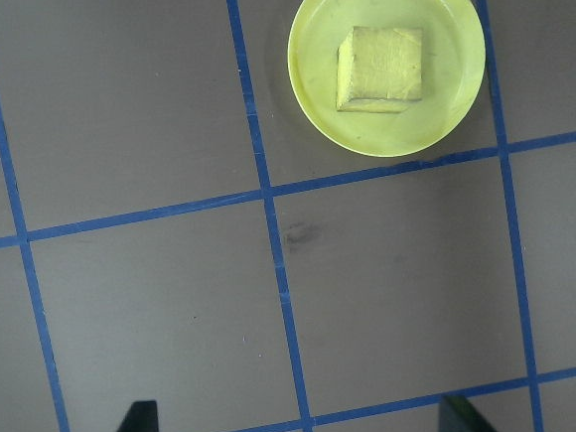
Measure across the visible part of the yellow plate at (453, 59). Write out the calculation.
Physical size ≈ 18.2 cm
Edge pixels: (290, 77), (482, 77)
Size in the image = 482 - 290 = 192 px
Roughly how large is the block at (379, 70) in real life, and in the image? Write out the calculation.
Physical size ≈ 7.0 cm
Edge pixels: (379, 29), (379, 111)
Size in the image = 111 - 29 = 82 px
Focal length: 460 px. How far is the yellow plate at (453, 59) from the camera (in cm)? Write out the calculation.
Depth = focal length * physical size / size in the image = 460 * 18.2 / 192 = 43.6 cm
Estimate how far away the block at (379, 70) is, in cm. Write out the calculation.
Depth = focal length * physical size / size in the image = 460 * 7.0 / 82 = 39.3 cm
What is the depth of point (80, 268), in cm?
45.7
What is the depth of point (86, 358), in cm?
46.5
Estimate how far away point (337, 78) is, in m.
0.44
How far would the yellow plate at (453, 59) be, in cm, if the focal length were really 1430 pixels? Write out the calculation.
Depth = focal length * physical size / size in the image = 1430 * 18.2 / 192 = 135.6 cm
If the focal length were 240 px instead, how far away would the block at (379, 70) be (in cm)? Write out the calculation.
Depth = focal length * physical size / size in the image = 240 * 7.0 / 82 = 20.5 cm
